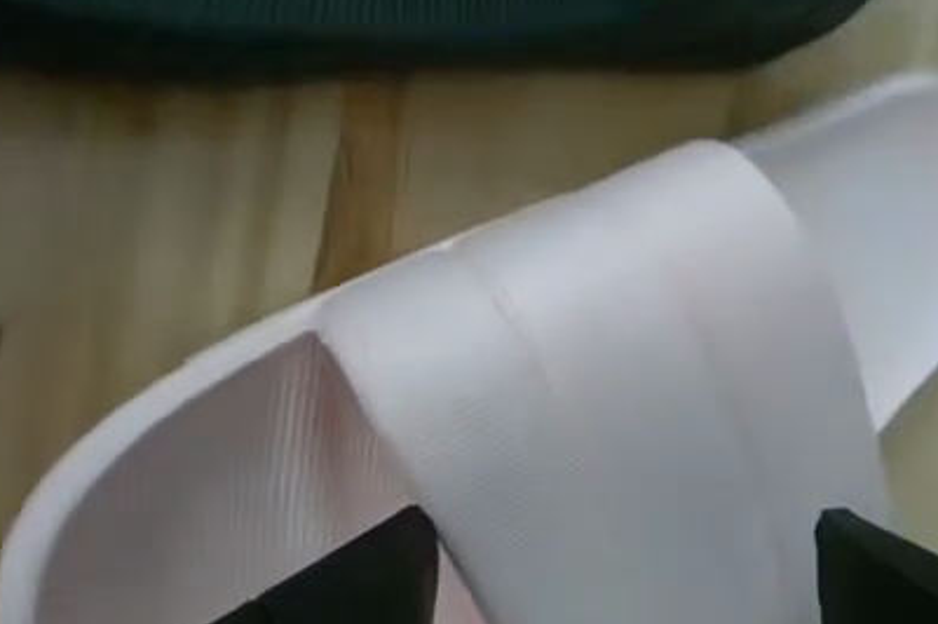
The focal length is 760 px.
Right now, the strap at 613,456 is 1.4 cm from the gripper tips.
